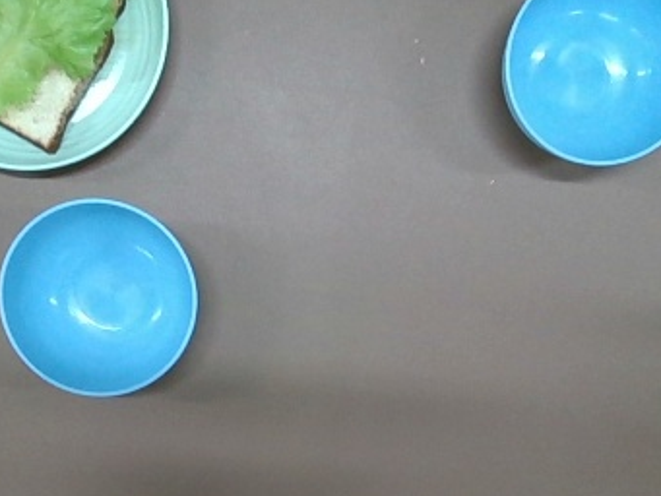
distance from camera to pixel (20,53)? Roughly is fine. It's 51 centimeters away.
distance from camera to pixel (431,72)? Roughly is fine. It's 57 centimeters away.
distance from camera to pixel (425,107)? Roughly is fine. It's 57 centimeters away.
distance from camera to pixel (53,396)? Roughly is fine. It's 55 centimeters away.
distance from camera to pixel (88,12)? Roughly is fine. It's 51 centimeters away.
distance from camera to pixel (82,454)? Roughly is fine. It's 55 centimeters away.
